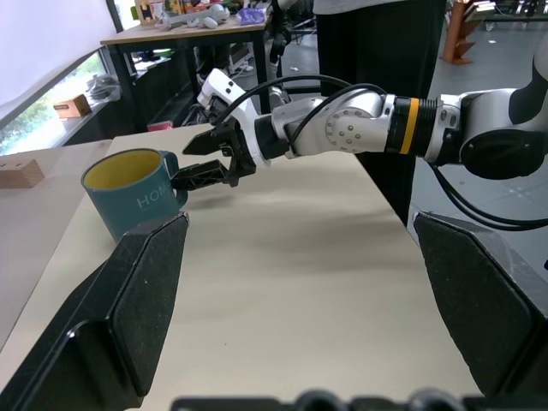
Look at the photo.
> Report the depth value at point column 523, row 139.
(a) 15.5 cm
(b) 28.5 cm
b
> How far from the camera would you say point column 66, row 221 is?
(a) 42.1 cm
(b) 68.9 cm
a
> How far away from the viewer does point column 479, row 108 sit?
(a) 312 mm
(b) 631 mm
a
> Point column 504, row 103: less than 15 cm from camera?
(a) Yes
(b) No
b
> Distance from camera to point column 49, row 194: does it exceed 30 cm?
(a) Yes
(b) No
a
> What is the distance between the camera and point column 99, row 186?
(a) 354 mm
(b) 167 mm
a
